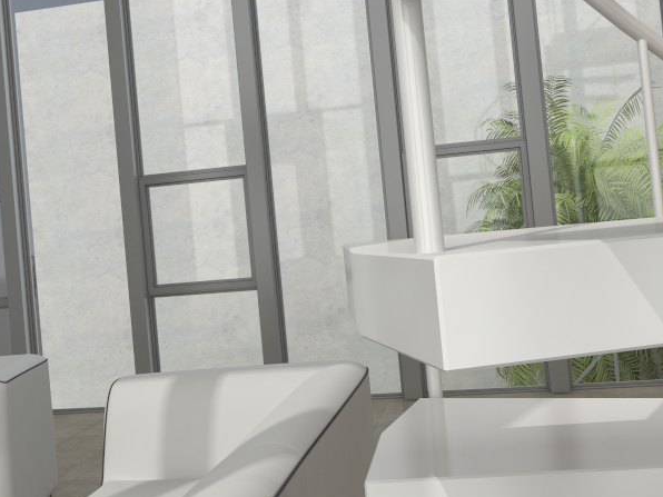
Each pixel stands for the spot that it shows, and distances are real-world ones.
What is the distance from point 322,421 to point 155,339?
4.40 metres

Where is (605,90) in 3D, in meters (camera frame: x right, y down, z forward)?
(1.73, -1.00, 6.31)

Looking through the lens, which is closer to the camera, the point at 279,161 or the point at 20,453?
the point at 20,453

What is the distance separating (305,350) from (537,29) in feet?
8.51

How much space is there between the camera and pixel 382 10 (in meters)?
6.39

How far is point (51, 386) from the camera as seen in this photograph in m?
7.00

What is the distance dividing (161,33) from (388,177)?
6.20 ft

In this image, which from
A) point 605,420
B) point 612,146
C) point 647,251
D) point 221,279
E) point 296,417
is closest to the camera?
point 647,251

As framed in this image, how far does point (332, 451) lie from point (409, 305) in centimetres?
215

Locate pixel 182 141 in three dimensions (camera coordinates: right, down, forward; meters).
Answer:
(-1.03, -0.74, 6.77)

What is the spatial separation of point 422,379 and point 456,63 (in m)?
2.07

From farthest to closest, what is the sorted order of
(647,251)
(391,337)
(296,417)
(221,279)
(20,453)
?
(221,279), (20,453), (296,417), (391,337), (647,251)

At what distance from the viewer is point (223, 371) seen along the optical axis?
3.53 metres

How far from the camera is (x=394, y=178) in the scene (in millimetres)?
6432

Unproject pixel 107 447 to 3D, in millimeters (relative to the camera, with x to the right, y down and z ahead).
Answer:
(-793, 704, 3488)

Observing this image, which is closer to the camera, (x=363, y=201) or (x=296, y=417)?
(x=296, y=417)

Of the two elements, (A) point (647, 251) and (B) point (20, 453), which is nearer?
(A) point (647, 251)

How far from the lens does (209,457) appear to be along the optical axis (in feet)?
11.2

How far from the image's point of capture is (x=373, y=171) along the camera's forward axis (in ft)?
21.5

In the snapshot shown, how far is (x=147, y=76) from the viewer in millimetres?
6783

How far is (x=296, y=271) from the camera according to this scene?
263 inches

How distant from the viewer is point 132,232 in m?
6.73

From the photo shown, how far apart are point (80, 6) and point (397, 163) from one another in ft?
8.32
